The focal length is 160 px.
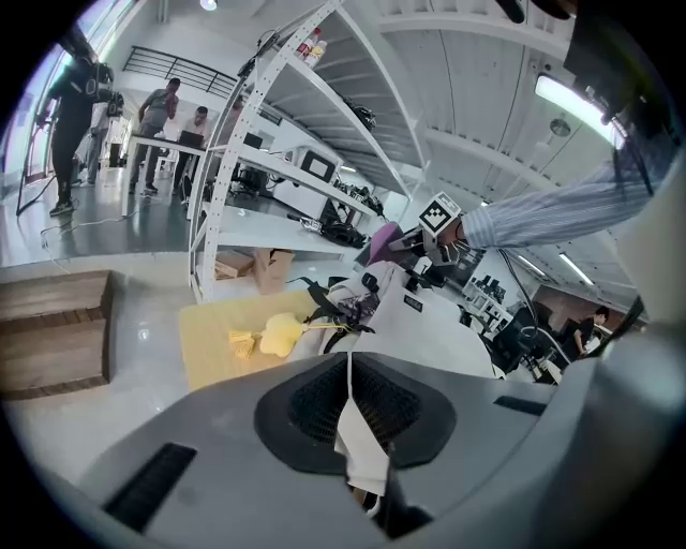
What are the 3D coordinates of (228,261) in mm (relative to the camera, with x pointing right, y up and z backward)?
(-851, 93, -1020)

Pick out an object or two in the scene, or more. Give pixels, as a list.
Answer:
- thin pale strip (359, 451)

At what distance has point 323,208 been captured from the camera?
13.442 feet

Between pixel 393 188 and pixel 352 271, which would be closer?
pixel 393 188

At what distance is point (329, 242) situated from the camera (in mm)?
1307

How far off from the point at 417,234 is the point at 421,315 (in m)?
0.192

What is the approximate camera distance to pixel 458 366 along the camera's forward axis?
0.694ft

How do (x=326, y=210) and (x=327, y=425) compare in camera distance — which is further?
(x=326, y=210)

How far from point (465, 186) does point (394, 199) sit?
7.488ft

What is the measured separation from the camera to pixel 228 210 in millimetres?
873

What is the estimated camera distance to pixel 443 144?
2070 millimetres

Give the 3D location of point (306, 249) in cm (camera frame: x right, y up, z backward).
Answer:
(-27.0, 16.3, -104.5)

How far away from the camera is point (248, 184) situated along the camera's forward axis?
3.767 m

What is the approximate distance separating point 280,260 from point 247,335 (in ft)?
2.862

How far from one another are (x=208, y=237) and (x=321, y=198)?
3.990 metres

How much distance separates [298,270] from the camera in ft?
5.497

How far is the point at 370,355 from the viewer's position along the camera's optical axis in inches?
3.90

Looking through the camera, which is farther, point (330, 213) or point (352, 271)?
point (330, 213)
